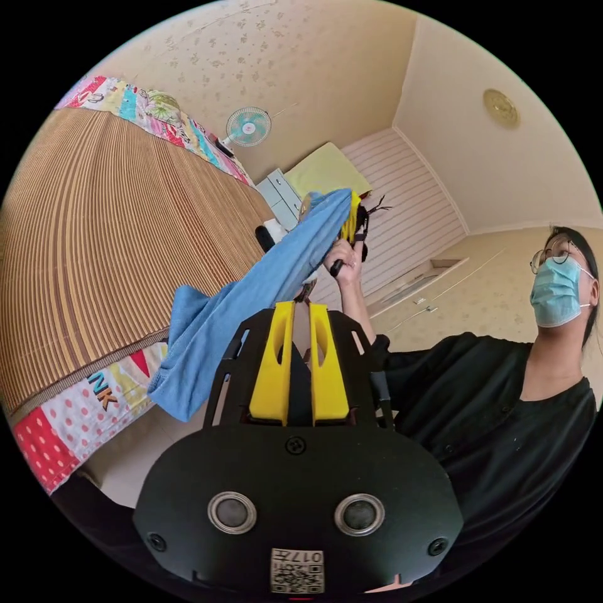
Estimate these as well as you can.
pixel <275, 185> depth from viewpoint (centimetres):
205
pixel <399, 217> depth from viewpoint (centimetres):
227
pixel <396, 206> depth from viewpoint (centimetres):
223
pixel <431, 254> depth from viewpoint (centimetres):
232
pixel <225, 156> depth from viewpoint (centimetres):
103
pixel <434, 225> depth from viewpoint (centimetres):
219
